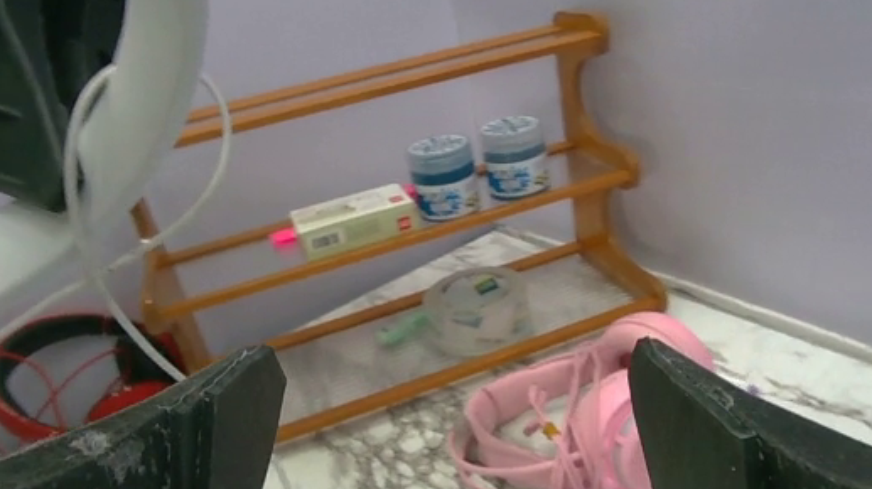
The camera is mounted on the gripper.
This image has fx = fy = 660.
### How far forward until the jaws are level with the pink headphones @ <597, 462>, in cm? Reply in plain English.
Counting only the direction the gripper points, the pink headphones @ <597, 462> is ahead of the jaw tips by 11.1 centimetres.

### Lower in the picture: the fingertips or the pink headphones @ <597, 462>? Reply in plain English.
The pink headphones @ <597, 462> is lower in the picture.

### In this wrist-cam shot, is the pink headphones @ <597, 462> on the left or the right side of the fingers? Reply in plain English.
To line up with the pink headphones @ <597, 462>, the gripper must shift right.

